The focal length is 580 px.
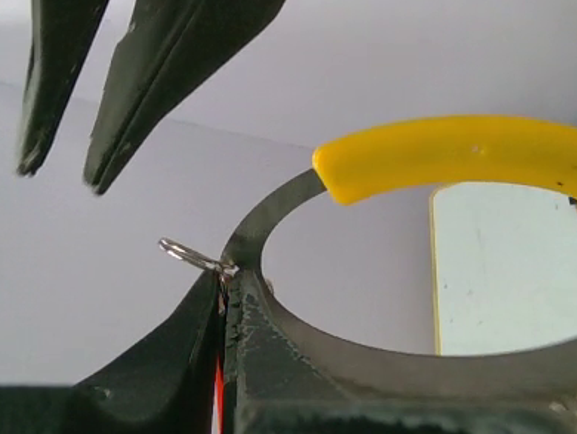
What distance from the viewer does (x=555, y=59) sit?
75.9 centimetres

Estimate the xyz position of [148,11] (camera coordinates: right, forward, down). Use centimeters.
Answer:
(-3.9, 15.6, -5.7)

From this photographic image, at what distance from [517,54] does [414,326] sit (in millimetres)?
394

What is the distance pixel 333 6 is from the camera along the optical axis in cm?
72.0

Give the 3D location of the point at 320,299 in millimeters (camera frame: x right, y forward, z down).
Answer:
(43, 817, 115)

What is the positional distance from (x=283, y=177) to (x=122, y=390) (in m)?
0.844

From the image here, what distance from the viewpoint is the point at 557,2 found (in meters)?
0.688

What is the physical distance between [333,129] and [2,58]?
1.682 feet

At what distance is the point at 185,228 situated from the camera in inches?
32.39

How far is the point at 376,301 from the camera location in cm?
83.8

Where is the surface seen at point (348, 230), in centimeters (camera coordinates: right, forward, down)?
(9.0, 88.9, 1.9)

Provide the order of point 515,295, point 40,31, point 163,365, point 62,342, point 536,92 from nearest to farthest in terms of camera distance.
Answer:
1. point 163,365
2. point 40,31
3. point 62,342
4. point 515,295
5. point 536,92

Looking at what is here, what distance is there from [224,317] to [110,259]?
0.698m

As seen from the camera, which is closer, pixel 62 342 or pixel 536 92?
pixel 62 342

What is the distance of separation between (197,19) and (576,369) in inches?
4.90

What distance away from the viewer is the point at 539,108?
0.836m

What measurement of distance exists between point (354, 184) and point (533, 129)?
0.144 ft

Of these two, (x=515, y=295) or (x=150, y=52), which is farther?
(x=515, y=295)

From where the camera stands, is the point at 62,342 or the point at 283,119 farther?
the point at 283,119

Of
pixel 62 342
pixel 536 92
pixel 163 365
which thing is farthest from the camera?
pixel 536 92

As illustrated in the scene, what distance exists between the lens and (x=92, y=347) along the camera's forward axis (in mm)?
706

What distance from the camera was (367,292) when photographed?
84.2cm

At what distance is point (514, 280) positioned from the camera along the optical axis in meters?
0.757
